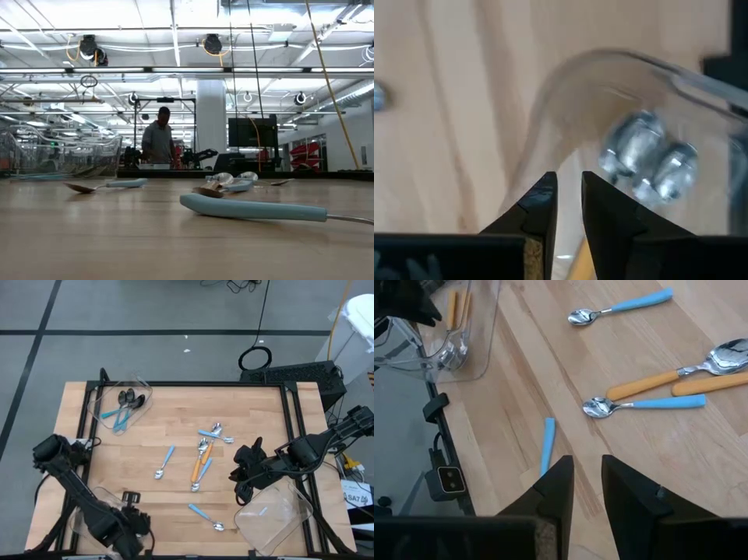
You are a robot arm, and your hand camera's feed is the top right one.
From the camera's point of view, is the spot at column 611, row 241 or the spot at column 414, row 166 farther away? spot at column 414, row 166
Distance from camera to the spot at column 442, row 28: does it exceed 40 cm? No
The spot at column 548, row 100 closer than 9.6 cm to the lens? No
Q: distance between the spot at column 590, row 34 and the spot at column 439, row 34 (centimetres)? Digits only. 12.5
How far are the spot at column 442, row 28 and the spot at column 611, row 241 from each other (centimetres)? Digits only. 21.3
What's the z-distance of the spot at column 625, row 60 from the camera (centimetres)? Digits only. 19.8
